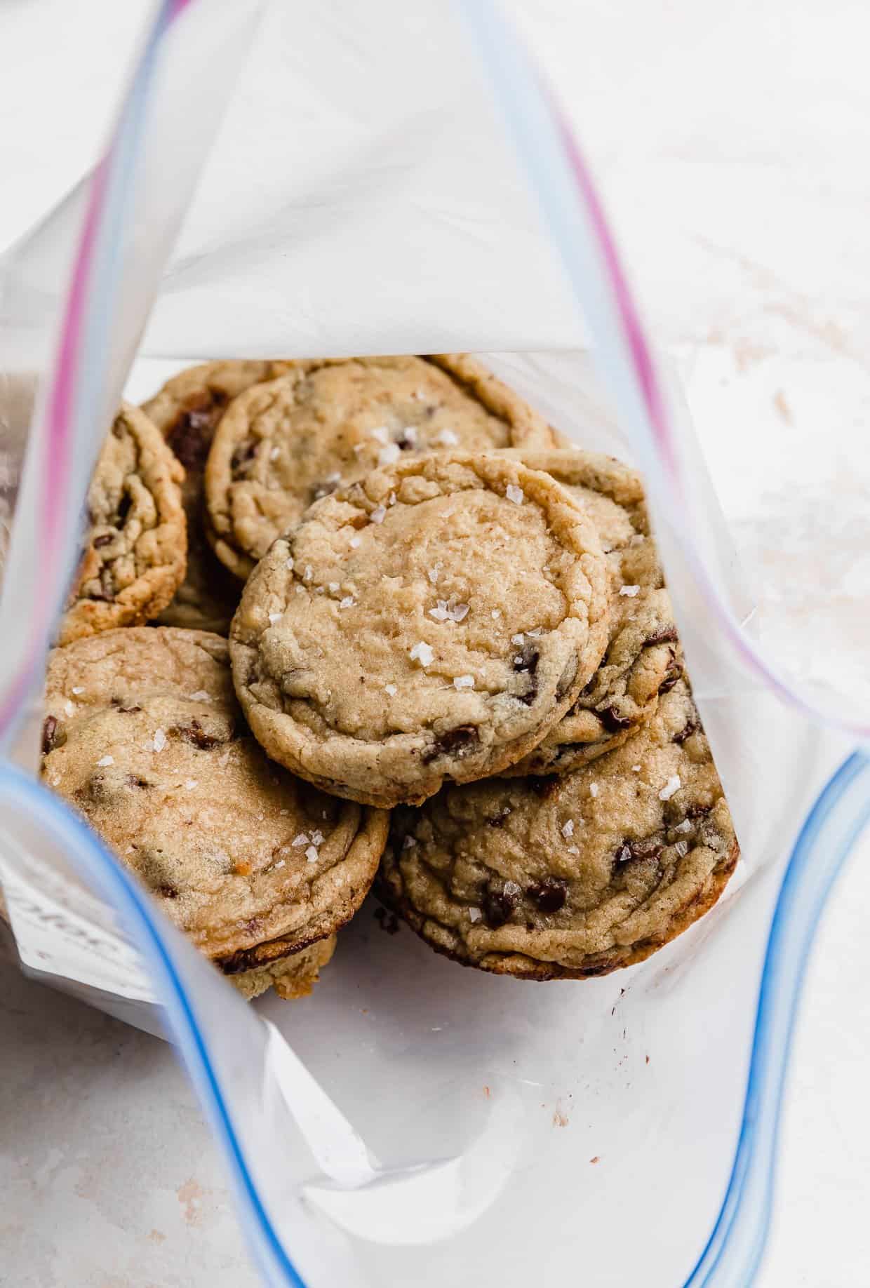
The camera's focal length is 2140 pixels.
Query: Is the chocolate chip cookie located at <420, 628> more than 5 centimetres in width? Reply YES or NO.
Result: YES.
